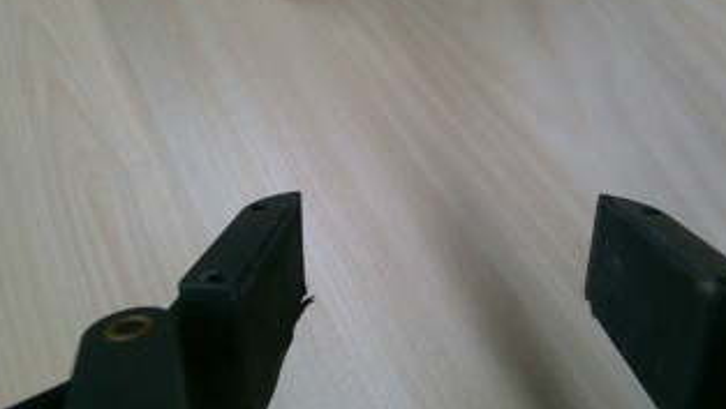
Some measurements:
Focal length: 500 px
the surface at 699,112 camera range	15.2 centimeters.
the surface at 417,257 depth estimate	16.8 centimeters.
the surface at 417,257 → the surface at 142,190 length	11.4 centimeters.
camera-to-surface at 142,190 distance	20.5 centimeters.
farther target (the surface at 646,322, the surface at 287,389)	The surface at 287,389.
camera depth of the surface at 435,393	15.8 centimeters.
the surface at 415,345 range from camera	16.3 centimeters.
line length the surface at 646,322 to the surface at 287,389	12.4 centimeters.
